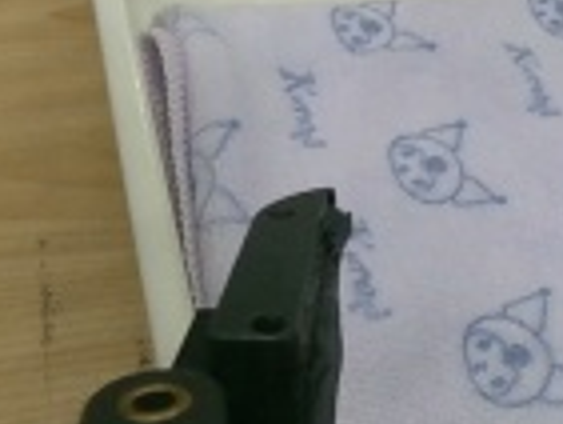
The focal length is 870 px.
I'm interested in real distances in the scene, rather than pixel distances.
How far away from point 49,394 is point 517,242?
0.11 metres

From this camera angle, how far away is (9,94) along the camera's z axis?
0.821 ft

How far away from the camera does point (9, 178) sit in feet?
0.77

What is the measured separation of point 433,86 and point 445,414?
0.09 metres

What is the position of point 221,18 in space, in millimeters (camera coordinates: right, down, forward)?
(-15, -49, 225)

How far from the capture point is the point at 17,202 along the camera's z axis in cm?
22.9

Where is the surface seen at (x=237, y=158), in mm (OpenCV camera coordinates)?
(-9, -12, 197)

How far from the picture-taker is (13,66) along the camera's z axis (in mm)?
256

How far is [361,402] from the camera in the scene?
0.560 ft

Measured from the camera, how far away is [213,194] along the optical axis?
0.626 feet

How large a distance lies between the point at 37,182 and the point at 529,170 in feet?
0.41

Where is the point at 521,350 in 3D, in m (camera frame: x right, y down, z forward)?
(0.050, 0.029, 0.175)

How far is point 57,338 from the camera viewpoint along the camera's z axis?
20.7 cm

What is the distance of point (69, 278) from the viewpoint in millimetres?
217

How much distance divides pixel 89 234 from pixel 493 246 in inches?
3.96

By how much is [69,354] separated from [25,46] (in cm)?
10.1

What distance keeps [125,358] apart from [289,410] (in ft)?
0.44

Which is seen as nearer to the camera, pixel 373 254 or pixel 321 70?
pixel 373 254

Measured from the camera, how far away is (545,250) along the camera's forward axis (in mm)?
192
